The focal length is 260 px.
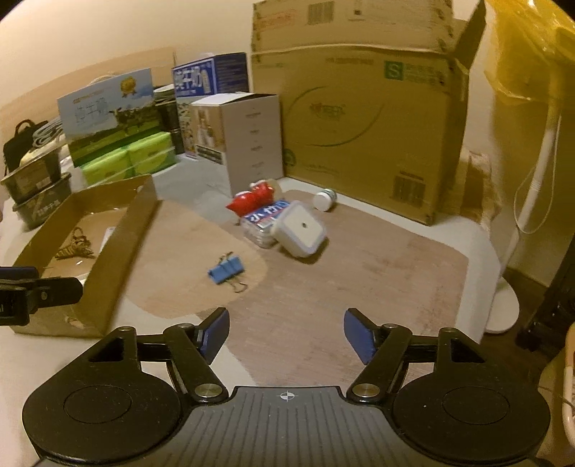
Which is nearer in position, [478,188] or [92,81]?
[478,188]

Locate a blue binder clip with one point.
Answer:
[226,271]

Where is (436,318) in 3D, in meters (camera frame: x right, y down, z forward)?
(0.166, 0.079, 0.259)

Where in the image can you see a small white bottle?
(323, 199)

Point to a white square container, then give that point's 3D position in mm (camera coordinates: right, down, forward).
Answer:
[300,230], at (17, -23, 339)

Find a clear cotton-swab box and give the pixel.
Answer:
(260, 223)

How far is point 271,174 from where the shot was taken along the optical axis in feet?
1.748

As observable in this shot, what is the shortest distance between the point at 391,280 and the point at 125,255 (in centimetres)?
36.5

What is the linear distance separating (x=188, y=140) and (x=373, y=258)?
59.9 cm

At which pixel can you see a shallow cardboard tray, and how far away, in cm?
(107, 266), 28.7 cm

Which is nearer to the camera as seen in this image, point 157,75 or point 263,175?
point 263,175

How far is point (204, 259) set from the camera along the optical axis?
35.9cm

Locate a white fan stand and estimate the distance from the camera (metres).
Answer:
[511,246], 0.641 metres

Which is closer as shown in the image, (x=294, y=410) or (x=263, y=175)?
(x=294, y=410)

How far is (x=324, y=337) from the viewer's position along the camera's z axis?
259 millimetres

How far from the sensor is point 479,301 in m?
0.299

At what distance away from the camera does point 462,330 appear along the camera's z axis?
0.811 feet

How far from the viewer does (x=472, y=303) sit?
0.277 metres

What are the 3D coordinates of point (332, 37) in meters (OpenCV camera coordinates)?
(0.073, -0.332, 0.324)

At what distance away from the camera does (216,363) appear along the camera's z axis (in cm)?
23.9

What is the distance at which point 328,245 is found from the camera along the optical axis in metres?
0.372

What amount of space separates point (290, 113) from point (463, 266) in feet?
1.297

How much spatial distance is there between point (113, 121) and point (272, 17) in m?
0.465
